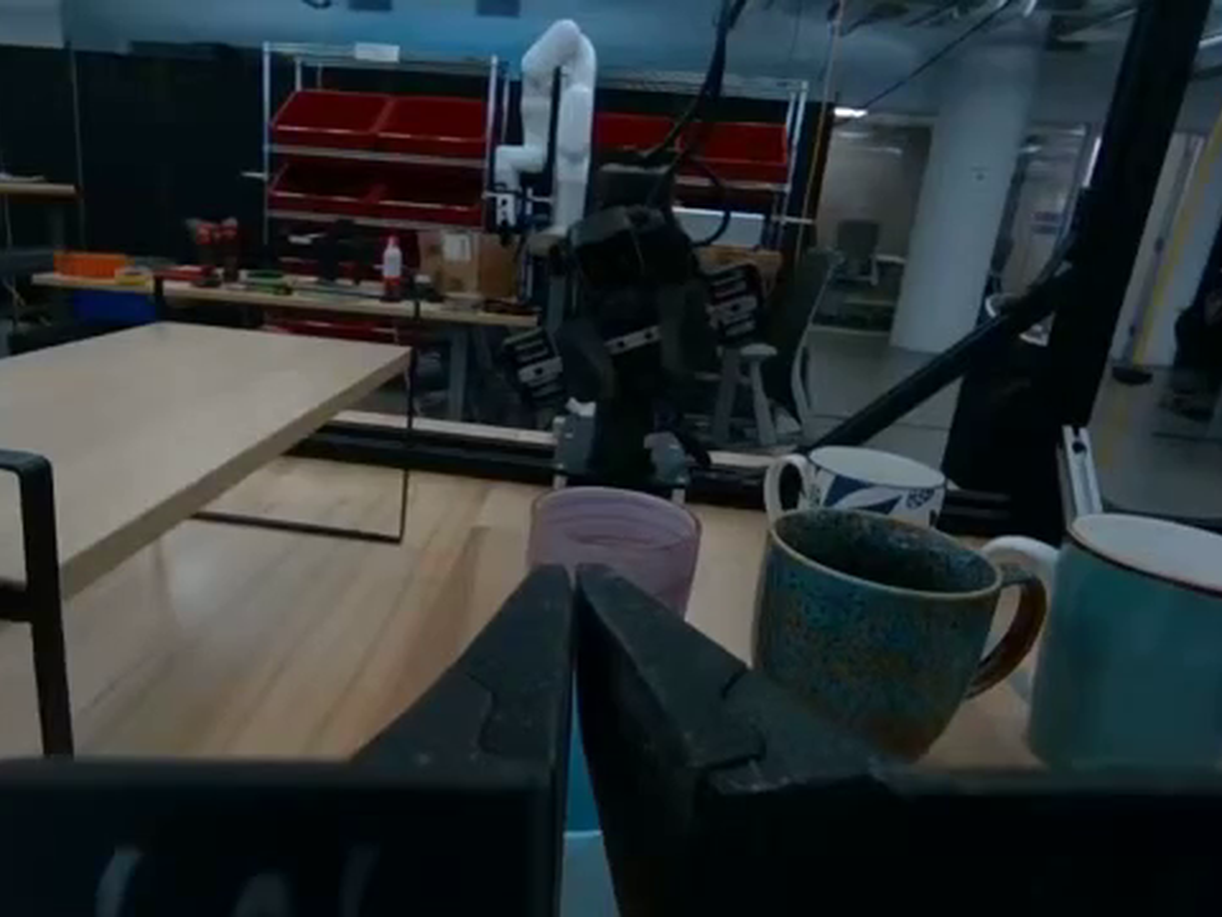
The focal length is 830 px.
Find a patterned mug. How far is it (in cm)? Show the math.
Location: (833, 480)
Edge pixels: (765, 485), (945, 485)
Span in pixels = 945 − 765 = 180 px
True span ≈ 10.4 cm
Depth = focal length × true span ÷ span in pixels = 830 × 10.4 ÷ 180 = 48.0 cm
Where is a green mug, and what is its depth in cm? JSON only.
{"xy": [1177, 602], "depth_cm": 35.9}
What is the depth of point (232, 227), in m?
3.167
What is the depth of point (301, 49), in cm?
433.5
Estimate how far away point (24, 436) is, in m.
0.331
